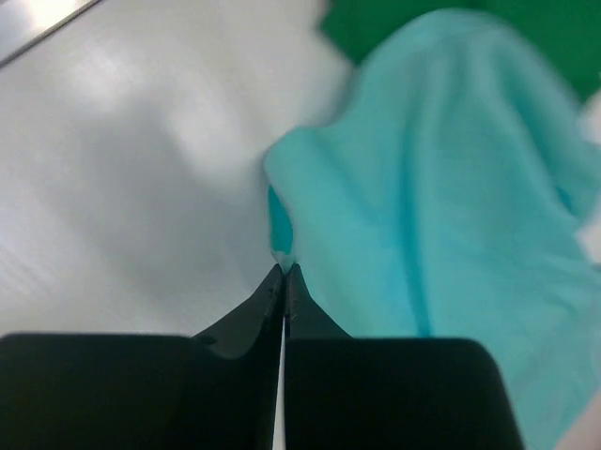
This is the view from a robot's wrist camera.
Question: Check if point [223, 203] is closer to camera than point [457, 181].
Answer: yes

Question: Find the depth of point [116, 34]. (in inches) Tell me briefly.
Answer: That's 7.9in.

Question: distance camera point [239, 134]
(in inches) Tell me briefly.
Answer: Maybe 9.4in.

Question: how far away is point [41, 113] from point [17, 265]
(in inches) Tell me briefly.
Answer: Looks like 3.4in.

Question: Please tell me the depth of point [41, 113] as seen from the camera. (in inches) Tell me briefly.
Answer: Point [41, 113] sits about 7.7in away.

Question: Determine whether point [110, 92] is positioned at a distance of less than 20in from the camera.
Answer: yes

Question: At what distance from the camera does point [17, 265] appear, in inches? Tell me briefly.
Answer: 8.1in, roughly.

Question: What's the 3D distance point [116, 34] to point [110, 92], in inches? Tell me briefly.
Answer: ~1.2in

